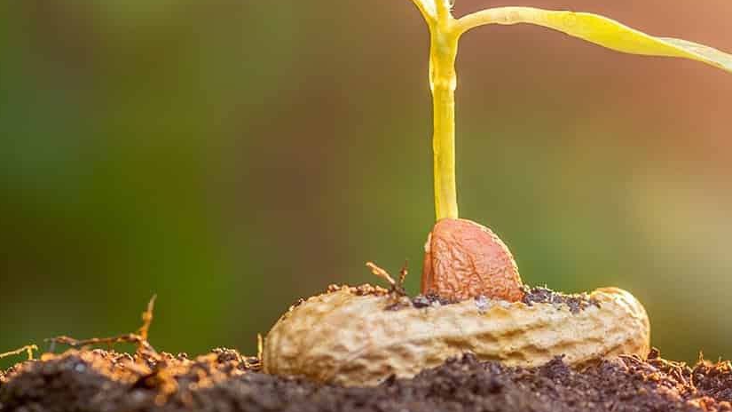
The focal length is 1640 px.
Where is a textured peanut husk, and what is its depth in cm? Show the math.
Location: (447, 335)
Edge pixels: (265, 341), (645, 325)
Span in the image = sqrt((645 - 265)**2 + (341 - 325)**2) = 380 px
Real span ~ 3.8 cm
Distance = focal length * real span / span in the image = 1640 * 3.8 / 380 = 16.4 cm
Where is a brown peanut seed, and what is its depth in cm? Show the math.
Location: (468, 263)
Edge pixels: (427, 243), (521, 287)
Span in the image = sqrt((521 - 427)**2 + (287 - 243)**2) = 104 px
Real span ~ 1.1 cm
Distance = focal length * real span / span in the image = 1640 * 1.1 / 104 = 17.3 cm
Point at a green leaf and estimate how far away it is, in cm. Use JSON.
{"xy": [636, 42], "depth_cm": 17.4}
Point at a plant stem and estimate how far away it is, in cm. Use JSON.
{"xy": [439, 67], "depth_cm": 17.6}
